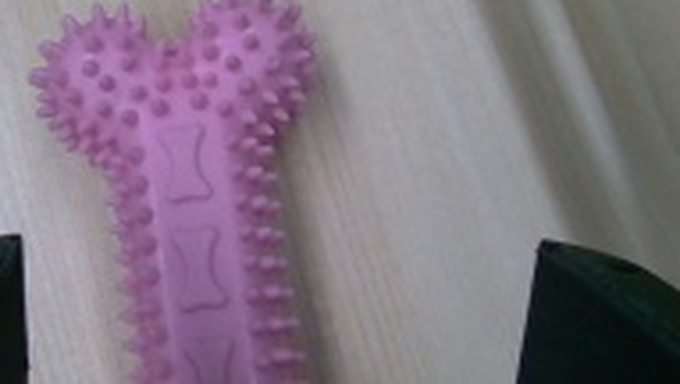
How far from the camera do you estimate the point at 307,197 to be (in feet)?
0.568

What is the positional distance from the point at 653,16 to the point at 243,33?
97 mm

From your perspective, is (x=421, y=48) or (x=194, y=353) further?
(x=421, y=48)

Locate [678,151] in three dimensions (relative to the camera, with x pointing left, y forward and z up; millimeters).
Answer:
(-71, 183, 9)

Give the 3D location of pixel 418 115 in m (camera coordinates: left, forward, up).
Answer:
(-0.017, 0.181, 0.017)

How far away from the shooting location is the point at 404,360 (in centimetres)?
16.6

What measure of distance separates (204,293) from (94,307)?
0.038 m

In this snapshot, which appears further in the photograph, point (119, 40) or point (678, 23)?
point (678, 23)

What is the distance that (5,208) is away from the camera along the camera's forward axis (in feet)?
0.544

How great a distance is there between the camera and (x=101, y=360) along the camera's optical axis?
0.523 feet

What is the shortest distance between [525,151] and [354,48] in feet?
0.146

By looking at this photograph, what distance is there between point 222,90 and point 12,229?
2.35 inches

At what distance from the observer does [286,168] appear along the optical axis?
17.4cm

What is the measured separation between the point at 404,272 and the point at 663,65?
7.5 centimetres

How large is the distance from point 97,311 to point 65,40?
5.8 centimetres

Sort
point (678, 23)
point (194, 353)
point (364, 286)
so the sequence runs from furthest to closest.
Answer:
point (678, 23)
point (364, 286)
point (194, 353)

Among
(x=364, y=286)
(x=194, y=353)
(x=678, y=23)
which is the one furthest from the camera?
(x=678, y=23)

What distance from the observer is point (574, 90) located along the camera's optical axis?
7.29 inches

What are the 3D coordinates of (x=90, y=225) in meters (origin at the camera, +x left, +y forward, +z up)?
(0.056, 0.167, -0.007)

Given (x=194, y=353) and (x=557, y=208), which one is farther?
(x=557, y=208)

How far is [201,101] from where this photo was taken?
0.147m

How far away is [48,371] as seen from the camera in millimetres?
158

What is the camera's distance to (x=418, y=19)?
18.7cm
